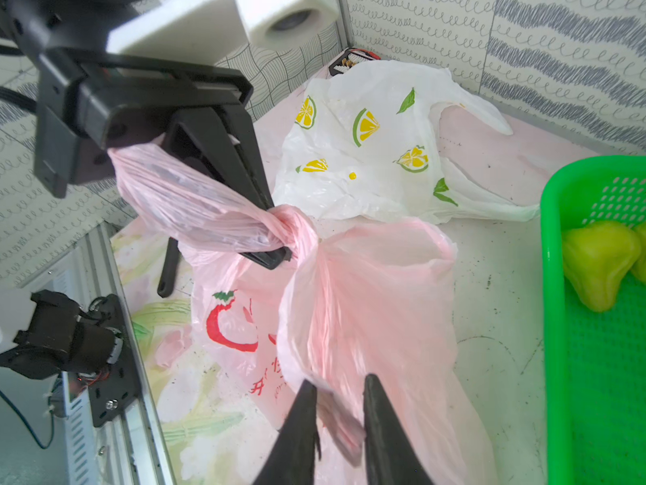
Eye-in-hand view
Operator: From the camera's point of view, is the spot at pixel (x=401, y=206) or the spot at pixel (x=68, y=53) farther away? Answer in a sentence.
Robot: The spot at pixel (x=401, y=206) is further away.
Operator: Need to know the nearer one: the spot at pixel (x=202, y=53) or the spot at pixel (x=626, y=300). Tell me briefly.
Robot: The spot at pixel (x=202, y=53).
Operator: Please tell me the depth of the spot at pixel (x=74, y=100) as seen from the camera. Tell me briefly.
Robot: Around 10.1 centimeters.
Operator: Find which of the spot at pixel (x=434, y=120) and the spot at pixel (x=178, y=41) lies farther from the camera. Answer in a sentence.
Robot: It's the spot at pixel (x=434, y=120).
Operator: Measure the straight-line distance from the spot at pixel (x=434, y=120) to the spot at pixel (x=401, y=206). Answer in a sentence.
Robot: I'd say 21.5 centimeters.
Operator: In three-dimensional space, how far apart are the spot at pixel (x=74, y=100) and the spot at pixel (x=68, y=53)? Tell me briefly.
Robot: 1.4 centimeters
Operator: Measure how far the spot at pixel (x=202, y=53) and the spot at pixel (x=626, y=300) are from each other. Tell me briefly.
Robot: 45.2 centimeters or so.
